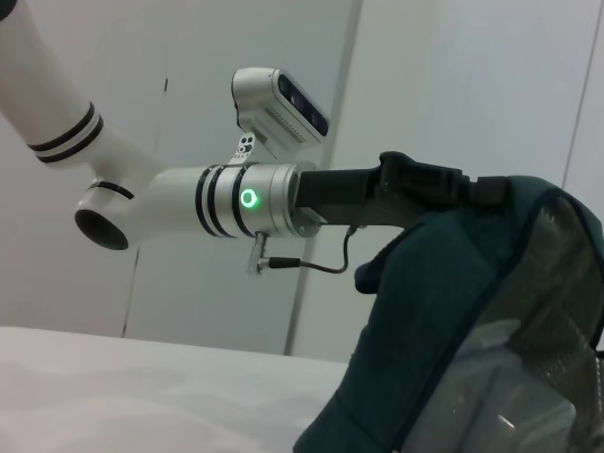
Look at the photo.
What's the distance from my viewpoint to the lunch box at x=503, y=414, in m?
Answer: 0.429 m
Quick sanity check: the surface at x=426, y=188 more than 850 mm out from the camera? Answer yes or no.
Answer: No
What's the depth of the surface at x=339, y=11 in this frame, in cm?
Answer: 130.6 cm
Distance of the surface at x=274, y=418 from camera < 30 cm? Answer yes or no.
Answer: No
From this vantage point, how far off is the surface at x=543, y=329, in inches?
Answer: 17.2 in
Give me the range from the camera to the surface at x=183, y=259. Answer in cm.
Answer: 139.3 cm
